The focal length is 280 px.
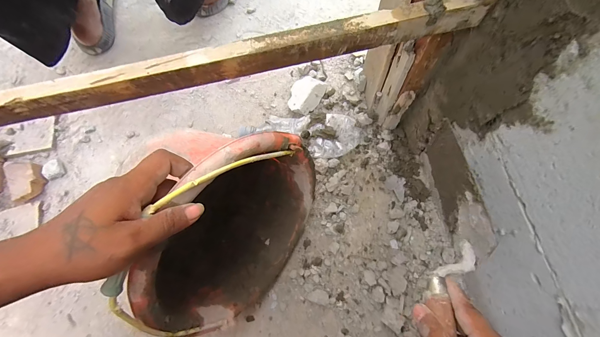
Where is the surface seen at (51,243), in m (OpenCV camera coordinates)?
(-0.170, 0.051, 0.192)

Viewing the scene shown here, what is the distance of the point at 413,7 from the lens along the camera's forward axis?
274mm

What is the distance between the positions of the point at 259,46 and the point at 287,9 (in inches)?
20.01

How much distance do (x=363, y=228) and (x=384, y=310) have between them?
0.141 m

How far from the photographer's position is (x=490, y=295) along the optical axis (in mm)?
403

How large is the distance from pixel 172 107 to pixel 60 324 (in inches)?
18.02

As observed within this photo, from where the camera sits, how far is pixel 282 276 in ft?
1.635

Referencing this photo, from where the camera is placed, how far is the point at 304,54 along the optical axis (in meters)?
0.285

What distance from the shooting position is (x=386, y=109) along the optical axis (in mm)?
509

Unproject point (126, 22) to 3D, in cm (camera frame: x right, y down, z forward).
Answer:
(-43.9, -37.1, 71.0)

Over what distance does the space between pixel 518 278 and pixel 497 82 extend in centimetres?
24.2

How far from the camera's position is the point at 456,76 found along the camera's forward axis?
36.2 cm

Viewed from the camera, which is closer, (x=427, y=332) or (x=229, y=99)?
(x=427, y=332)

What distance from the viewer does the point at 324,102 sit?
59.5 centimetres

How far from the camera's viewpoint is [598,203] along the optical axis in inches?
8.81

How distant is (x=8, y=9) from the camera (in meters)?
0.483

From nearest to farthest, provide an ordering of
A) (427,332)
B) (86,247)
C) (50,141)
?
(86,247), (427,332), (50,141)

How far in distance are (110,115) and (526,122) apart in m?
0.749

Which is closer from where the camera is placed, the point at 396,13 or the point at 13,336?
the point at 396,13

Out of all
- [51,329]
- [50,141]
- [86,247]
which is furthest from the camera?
[50,141]

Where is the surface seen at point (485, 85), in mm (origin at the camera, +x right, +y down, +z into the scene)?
(215, -96, 316)

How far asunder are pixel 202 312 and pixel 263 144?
244 millimetres
